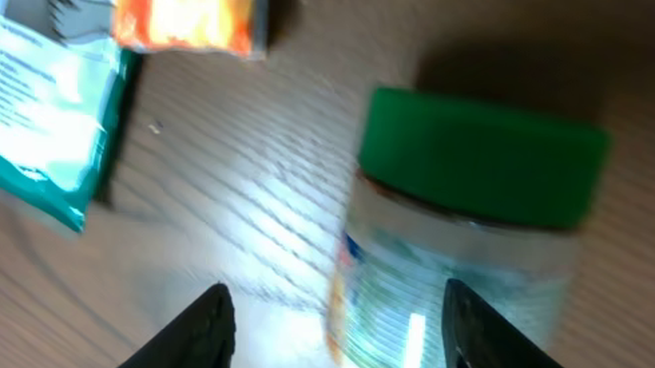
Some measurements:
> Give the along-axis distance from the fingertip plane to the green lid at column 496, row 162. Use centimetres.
2.0 cm
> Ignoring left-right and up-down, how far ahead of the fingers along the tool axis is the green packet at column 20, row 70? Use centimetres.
11.0 cm
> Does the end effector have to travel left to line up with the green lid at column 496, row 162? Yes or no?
no
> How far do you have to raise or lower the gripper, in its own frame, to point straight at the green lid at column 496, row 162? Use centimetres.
up: 2.9 cm
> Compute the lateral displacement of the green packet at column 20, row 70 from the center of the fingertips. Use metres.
left: 0.133 m
